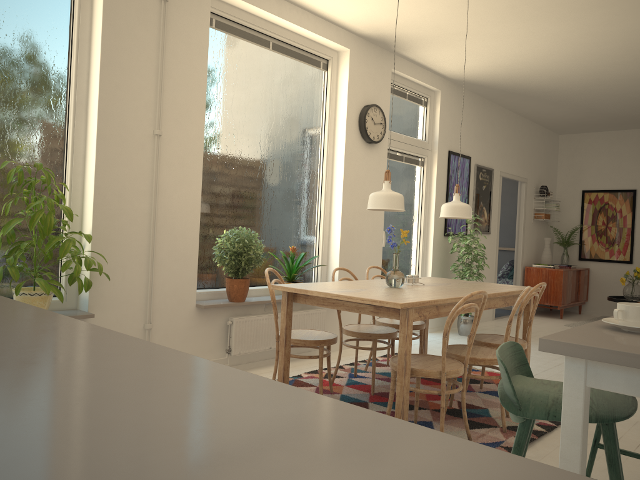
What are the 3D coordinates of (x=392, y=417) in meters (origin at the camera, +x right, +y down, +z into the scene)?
(0.06, 0.14, 0.43)

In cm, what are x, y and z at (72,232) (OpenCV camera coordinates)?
(-145, -2, 325)

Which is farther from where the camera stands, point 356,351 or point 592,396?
point 356,351

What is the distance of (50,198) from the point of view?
3.05 meters

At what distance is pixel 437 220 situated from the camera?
6.34 metres

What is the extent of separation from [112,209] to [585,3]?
12.2 ft

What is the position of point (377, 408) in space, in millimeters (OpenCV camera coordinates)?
(353, 1065, 3421)

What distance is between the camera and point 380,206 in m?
3.17

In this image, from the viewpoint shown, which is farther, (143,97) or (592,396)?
(143,97)

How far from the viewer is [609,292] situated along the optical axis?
864 centimetres

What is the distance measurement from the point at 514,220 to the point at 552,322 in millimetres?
2487

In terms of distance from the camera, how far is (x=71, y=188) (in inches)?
132

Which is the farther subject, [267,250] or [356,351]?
[267,250]

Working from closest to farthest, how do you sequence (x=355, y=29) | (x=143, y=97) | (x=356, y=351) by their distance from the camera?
(x=143, y=97) → (x=356, y=351) → (x=355, y=29)

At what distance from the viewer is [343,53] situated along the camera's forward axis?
508cm

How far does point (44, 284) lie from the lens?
286 cm

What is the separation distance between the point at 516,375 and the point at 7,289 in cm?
275

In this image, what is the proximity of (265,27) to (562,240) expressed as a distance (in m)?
6.42

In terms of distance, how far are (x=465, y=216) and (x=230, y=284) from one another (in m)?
1.74

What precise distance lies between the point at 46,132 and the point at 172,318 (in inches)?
55.2

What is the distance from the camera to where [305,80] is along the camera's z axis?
4.86 m

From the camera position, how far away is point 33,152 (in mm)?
3200

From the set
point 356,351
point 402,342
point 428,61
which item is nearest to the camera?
point 402,342
